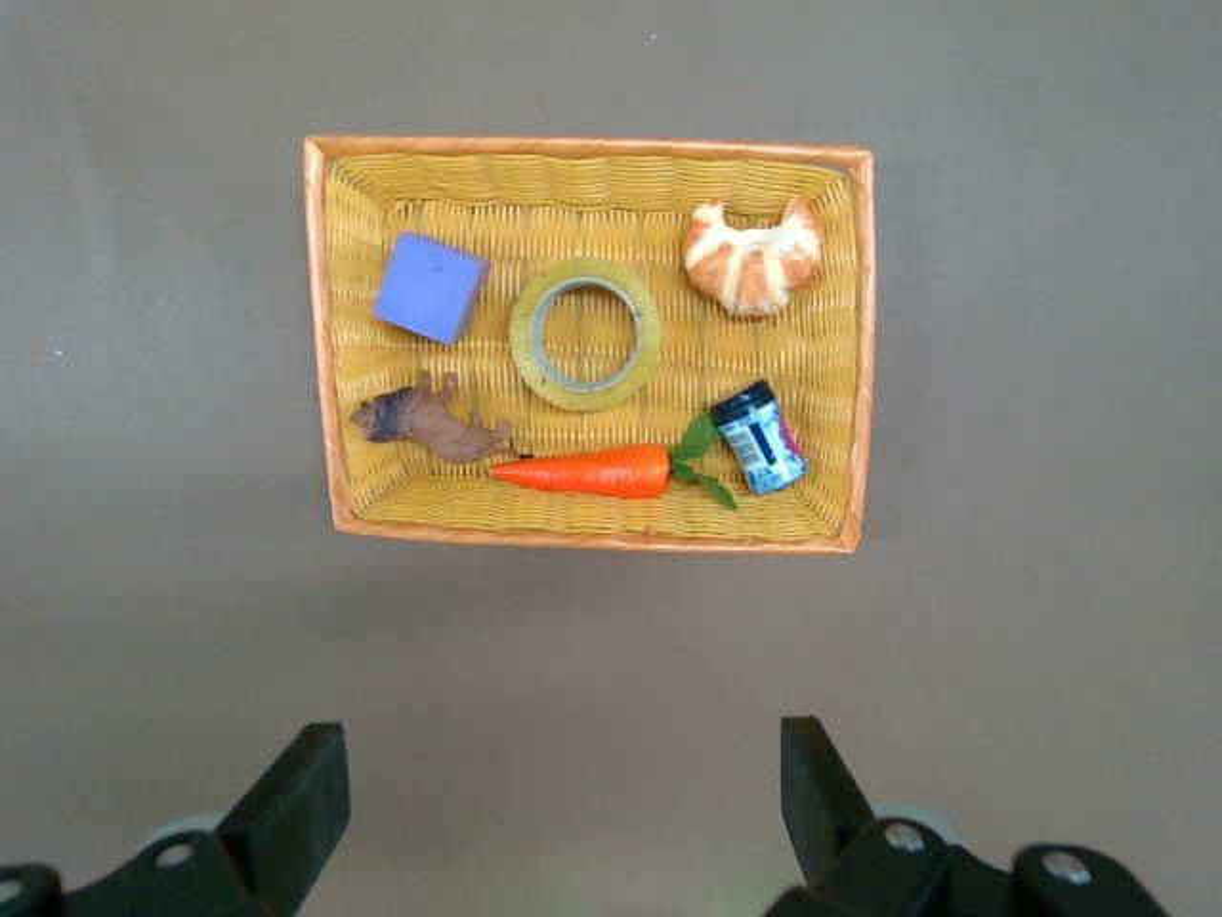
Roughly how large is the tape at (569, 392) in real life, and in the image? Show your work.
Real span ≈ 11.2 cm
Opposite edges: (586, 258), (586, 411)
Span in pixels = 411 - 258 = 153 px
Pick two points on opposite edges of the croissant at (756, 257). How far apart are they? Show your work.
Real span ≈ 9.7 cm
Opposite edges: (684, 261), (819, 255)
Span in pixels = √((819 - 684)² + (261 - 255)²) = 135 px
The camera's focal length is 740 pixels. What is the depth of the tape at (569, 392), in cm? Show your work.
Depth = focal length × real span / span in pixels = 740 × 11.2 / 153 = 54.2 cm
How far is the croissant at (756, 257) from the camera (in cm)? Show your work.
Depth = focal length × real span / span in pixels = 740 × 9.7 / 135 = 53.2 cm
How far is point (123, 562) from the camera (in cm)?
63.5
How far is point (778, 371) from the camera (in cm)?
58.7
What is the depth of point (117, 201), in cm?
59.1
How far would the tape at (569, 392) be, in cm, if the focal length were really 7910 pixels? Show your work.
Depth = focal length × real span / span in pixels = 7910 × 11.2 / 153 = 579.0 cm
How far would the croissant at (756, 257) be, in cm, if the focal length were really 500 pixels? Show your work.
Depth = focal length × real span / span in pixels = 500 × 9.7 / 135 = 35.9 cm
